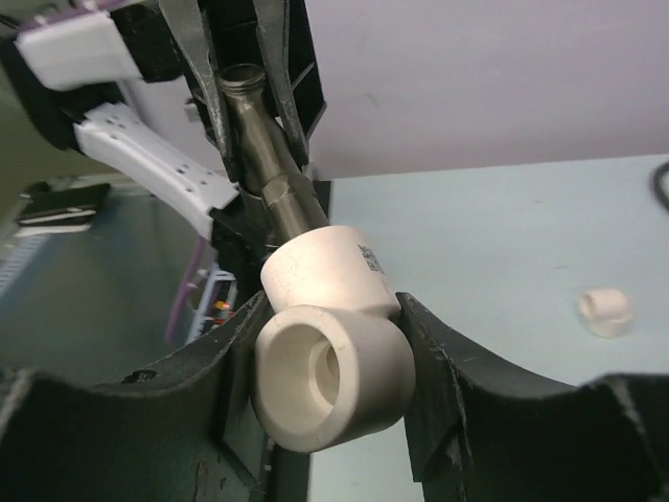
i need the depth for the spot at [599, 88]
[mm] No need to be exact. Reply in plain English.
652 mm from the camera.
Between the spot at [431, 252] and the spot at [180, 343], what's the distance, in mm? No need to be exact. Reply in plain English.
I'd say 353 mm.
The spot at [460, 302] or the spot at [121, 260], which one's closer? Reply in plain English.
Should be the spot at [460, 302].
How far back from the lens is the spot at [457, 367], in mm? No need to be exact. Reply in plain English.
78 mm, roughly.
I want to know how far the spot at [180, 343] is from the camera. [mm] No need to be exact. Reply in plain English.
It's about 511 mm away.
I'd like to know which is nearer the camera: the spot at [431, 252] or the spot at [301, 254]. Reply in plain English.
The spot at [301, 254].
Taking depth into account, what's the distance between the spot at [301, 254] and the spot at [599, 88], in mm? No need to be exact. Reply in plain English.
Straight line: 734 mm.
